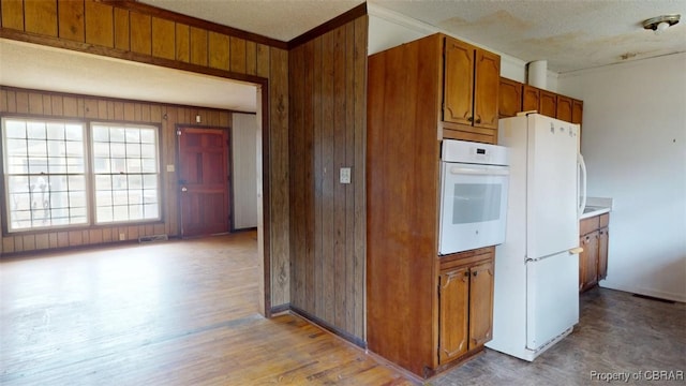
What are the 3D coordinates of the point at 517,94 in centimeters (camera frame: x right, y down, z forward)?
(167, -94, 348)

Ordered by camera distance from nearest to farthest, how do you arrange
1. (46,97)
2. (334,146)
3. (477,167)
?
(477,167), (334,146), (46,97)

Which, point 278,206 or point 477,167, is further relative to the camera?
point 278,206

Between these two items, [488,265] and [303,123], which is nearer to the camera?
[488,265]

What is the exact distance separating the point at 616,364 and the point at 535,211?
1.19 meters

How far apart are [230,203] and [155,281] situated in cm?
332

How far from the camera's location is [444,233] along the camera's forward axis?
2.20 meters

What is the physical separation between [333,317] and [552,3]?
2.88 metres

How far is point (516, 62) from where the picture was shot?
3973mm

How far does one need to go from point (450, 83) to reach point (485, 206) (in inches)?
33.0

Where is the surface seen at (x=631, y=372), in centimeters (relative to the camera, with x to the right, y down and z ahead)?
(191, 119, 240)

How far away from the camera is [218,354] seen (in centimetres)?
264

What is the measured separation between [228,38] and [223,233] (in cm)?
513

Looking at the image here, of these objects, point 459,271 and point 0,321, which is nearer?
point 459,271

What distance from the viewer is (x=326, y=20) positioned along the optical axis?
2850mm

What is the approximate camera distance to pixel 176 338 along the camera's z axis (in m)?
2.88

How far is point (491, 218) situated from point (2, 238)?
6812 mm

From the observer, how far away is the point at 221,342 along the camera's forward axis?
2824mm

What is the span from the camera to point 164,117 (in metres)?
6.71

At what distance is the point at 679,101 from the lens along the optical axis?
3.78 meters

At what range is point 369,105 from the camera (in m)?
2.61

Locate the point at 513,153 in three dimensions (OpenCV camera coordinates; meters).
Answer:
(1.22, -0.28, 2.59)

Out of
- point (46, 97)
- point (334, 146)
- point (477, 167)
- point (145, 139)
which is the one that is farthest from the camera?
point (145, 139)
